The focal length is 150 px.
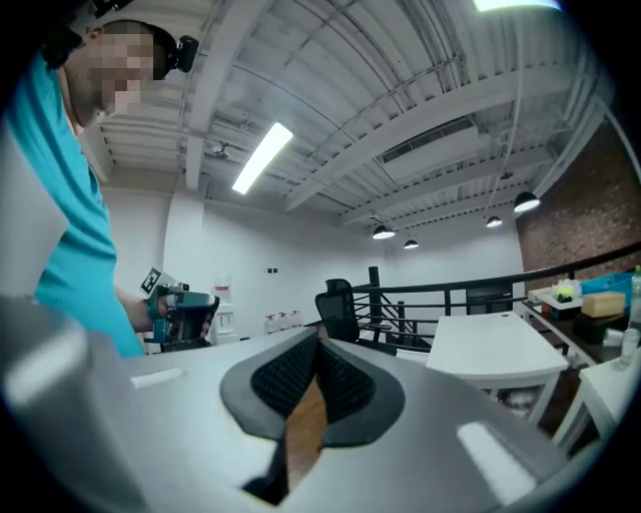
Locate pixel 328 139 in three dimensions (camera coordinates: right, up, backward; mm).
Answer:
(155, 1763, -2153)

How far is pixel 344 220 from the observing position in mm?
4500

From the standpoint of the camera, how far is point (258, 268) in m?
2.99

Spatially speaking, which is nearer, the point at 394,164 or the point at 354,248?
the point at 394,164

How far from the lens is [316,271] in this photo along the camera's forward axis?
373.3cm

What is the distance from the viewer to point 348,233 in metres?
4.49

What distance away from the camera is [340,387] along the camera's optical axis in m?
0.08

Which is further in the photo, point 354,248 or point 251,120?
point 354,248

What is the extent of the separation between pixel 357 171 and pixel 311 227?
171.1 cm

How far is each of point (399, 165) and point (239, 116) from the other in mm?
2799

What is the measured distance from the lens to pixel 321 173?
2767mm

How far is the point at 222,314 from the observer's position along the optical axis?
2233 mm

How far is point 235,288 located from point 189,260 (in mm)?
989

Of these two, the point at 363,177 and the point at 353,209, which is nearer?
the point at 363,177

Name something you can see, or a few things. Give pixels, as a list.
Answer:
- chair [340,314]

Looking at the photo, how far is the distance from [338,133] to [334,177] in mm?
790

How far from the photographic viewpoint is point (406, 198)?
337.0 centimetres

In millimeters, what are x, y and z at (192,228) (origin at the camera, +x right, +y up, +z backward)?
(-2269, 360, -2285)
